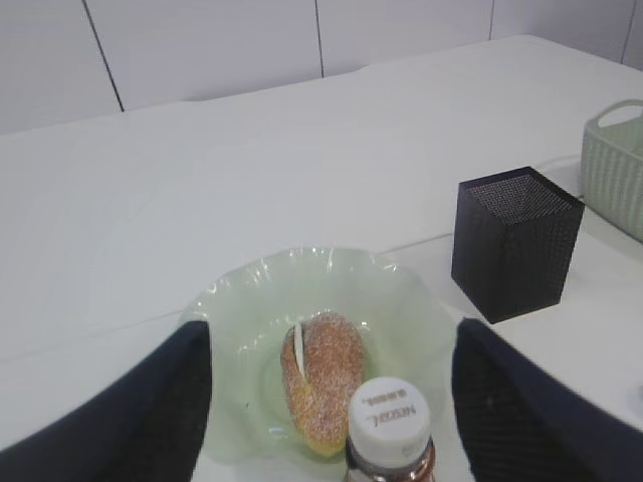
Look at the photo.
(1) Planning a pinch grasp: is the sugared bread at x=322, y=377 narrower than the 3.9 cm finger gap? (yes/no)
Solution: No
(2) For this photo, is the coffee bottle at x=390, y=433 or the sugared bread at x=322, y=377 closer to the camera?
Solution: coffee bottle
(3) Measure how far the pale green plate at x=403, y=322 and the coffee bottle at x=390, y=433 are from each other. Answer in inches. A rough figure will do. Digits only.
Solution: 9
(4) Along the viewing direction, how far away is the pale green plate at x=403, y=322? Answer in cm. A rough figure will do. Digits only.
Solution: 41
